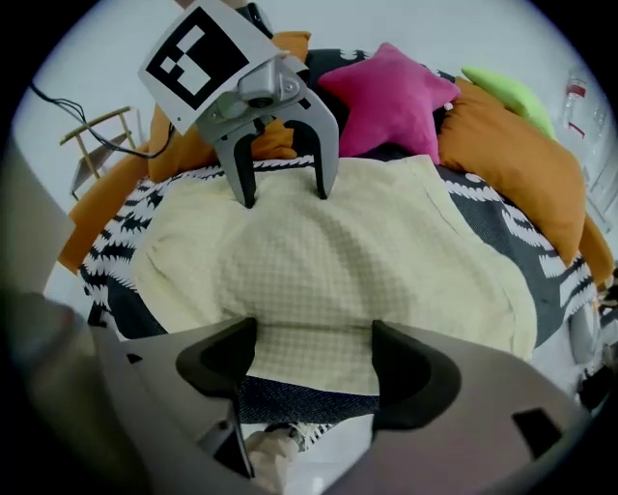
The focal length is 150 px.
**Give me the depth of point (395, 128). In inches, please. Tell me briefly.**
Point (395, 128) appears at a camera distance of 8.7 inches.

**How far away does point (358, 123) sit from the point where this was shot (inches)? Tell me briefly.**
Measured from the camera, point (358, 123) is 9.5 inches away.

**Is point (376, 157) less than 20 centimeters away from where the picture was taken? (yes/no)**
no

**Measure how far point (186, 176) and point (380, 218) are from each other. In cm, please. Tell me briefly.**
The distance of point (186, 176) from point (380, 218) is about 39.7 centimeters.

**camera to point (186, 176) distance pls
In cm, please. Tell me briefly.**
Point (186, 176) appears at a camera distance of 25.3 centimeters.

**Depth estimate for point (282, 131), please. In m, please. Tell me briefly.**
From the lens, point (282, 131) is about 0.238 meters away.

